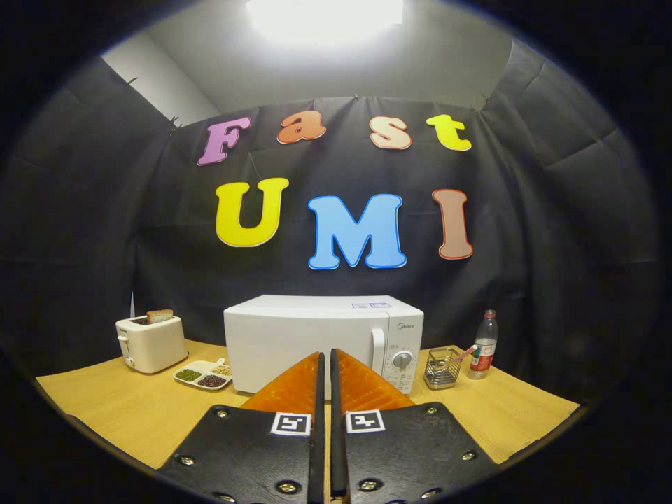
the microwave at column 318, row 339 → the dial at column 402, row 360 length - 17.8 cm
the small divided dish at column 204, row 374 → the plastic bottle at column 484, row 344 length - 72.1 cm
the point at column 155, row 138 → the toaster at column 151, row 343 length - 119.8 cm
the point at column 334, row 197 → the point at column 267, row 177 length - 29.3 cm
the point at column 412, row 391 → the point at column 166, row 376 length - 64.1 cm
